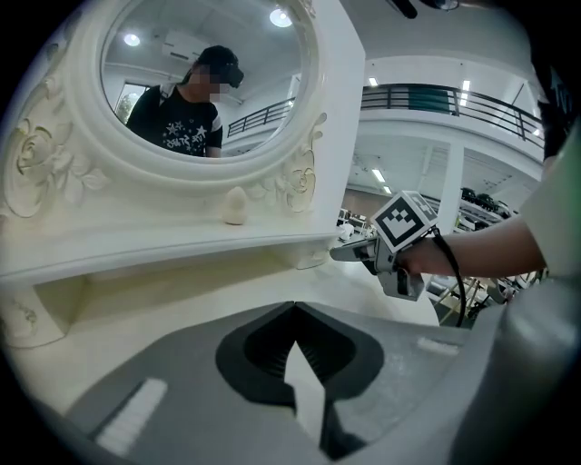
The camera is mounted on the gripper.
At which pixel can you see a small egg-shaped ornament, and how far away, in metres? column 236, row 206, 0.20 meters
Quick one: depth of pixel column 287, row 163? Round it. Around 0.30 meters
